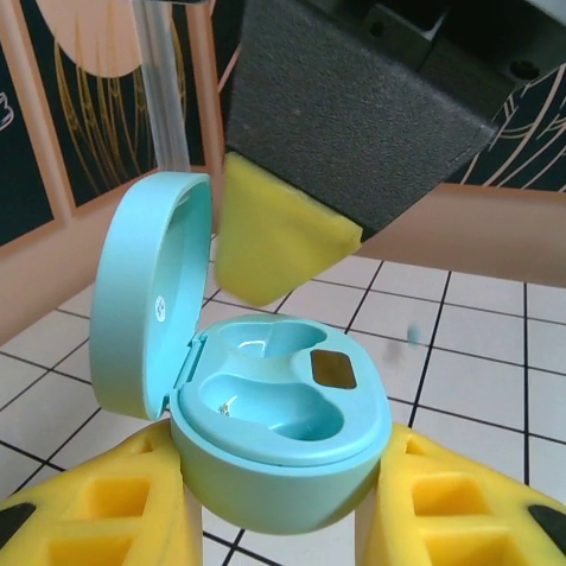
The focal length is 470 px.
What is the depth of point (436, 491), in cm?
6.9
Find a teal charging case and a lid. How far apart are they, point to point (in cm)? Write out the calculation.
Teal charging case: pixel (274, 399), depth ≈ 8.7 cm
Lid: pixel (156, 252), depth ≈ 6.3 cm
Offset in the image plane ≈ 3.0 cm
Depth offset = 8.7 - 6.3 = 2.4 cm
Total distance = √(offset in the image plane² + depth offset²) = √(3.0² + 2.4²) = 3.8 cm
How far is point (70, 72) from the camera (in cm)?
64.6
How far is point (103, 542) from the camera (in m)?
0.06
